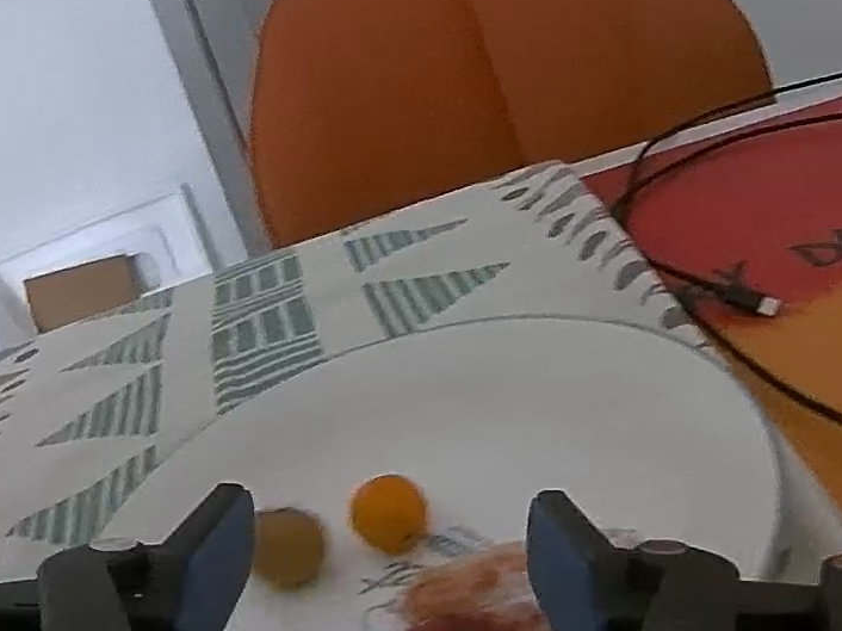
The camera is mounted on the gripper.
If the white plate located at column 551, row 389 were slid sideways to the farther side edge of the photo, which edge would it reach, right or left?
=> Left
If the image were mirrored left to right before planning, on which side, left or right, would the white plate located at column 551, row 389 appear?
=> Left
